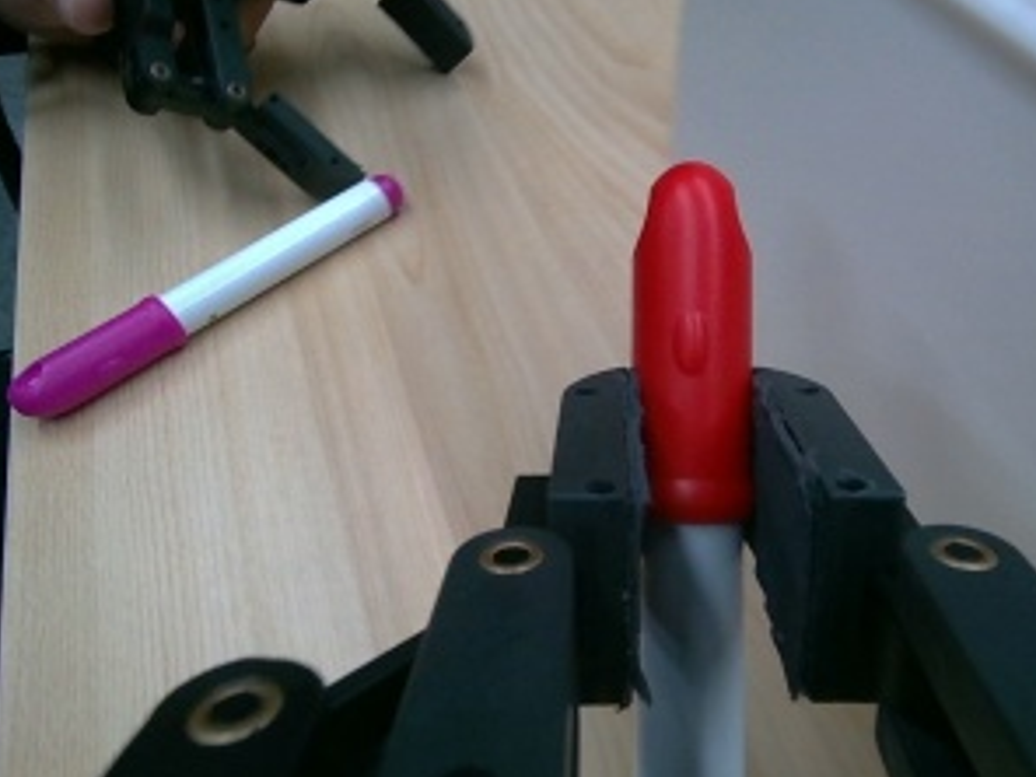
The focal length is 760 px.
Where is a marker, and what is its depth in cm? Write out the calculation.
Pixel: (155, 327)
Endpoints: (16, 407), (400, 190)
Apparent size = √((400 − 16)² + (407 − 190)²) = 441 px
Real size ≈ 13.3 cm
Depth = focal length × real size ÷ apparent size = 760 × 13.3 ÷ 441 = 22.9 cm
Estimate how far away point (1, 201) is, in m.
1.170
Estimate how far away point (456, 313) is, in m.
0.256
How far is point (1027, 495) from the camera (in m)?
0.121
